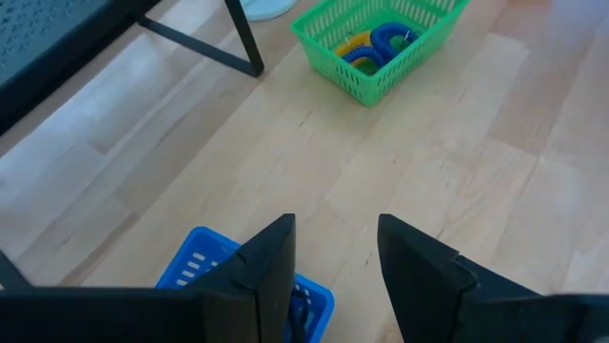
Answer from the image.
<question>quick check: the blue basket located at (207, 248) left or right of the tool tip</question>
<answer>left</answer>
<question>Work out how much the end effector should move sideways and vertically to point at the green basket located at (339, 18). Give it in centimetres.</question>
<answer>2.4 cm right, then 10.2 cm up</answer>
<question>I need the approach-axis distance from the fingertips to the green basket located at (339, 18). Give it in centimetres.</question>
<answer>28.2 cm</answer>
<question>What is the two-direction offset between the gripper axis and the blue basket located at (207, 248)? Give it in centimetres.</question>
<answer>8.6 cm left, then 7.7 cm down</answer>
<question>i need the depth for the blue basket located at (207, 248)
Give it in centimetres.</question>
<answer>23.3 cm</answer>
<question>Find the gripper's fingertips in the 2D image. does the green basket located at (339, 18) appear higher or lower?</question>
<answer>higher</answer>
